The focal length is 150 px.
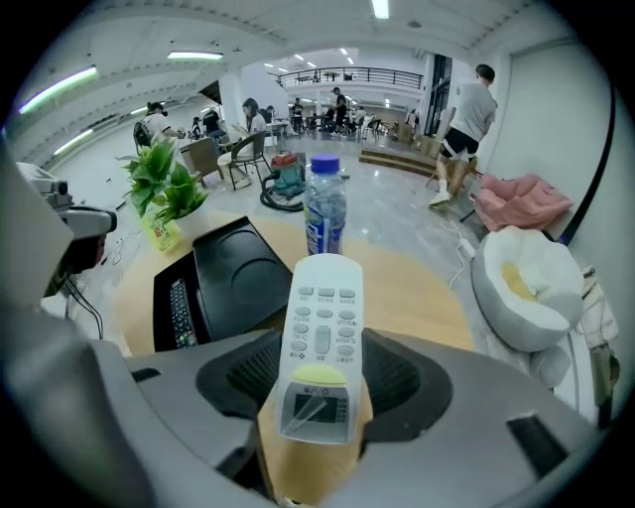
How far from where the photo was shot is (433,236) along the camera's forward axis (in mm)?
1108

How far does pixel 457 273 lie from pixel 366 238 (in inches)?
28.58

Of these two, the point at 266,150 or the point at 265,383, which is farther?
the point at 266,150

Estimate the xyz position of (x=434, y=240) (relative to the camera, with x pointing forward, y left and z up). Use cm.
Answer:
(107.5, -96.2, 13.3)

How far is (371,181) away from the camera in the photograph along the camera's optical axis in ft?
6.26

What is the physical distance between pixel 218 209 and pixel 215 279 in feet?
5.52

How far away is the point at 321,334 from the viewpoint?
85 mm

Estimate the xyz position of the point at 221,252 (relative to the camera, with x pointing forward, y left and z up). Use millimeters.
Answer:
(257, 185, 8)

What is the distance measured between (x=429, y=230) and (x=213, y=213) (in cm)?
153.9

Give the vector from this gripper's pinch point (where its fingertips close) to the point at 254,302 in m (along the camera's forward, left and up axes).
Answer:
(0.088, 0.082, -0.010)

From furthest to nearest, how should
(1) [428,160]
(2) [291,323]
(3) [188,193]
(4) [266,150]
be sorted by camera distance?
(4) [266,150] → (1) [428,160] → (3) [188,193] → (2) [291,323]

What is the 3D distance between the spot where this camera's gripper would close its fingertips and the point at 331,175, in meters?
0.18

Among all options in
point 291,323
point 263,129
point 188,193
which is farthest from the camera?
point 263,129

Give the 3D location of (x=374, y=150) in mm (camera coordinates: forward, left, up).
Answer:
(2691, -1177, 2252)

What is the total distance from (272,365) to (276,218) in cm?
132.2

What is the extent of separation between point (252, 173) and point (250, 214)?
1.46 m

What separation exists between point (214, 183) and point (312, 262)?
3002mm

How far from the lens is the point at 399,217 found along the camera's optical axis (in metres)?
1.29

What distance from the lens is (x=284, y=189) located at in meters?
1.49

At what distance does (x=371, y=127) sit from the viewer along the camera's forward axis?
3604 millimetres

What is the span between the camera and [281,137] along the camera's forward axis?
11.191ft

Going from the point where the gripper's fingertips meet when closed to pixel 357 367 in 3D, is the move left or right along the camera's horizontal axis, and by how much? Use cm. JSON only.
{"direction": "right", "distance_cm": 2.9}

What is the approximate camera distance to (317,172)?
7.38 inches

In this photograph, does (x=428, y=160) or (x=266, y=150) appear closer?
(x=428, y=160)

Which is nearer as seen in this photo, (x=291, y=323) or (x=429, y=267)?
(x=291, y=323)

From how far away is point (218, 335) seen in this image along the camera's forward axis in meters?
0.16

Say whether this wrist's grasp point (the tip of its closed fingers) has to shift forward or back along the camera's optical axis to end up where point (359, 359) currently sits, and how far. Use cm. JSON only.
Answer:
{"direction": "back", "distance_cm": 2.9}
